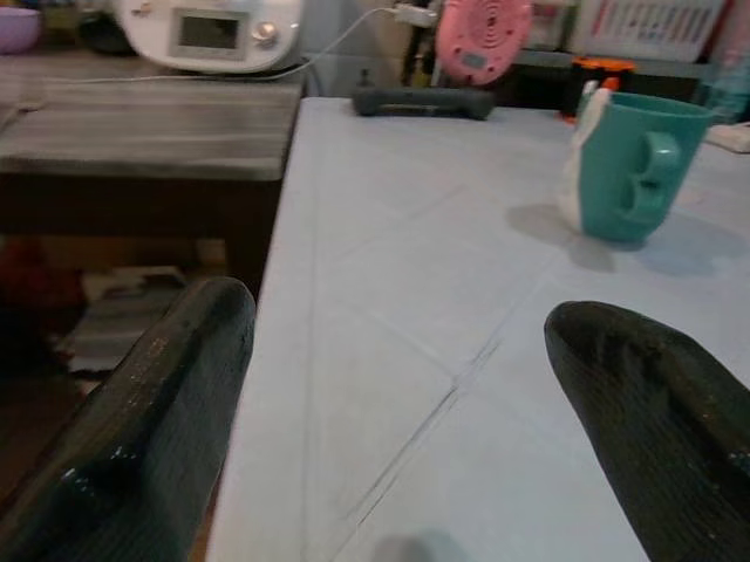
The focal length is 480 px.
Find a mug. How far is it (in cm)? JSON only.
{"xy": [636, 143], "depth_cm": 29.5}
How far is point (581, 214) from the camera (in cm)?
34.7
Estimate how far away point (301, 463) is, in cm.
16.7
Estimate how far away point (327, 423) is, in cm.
18.3
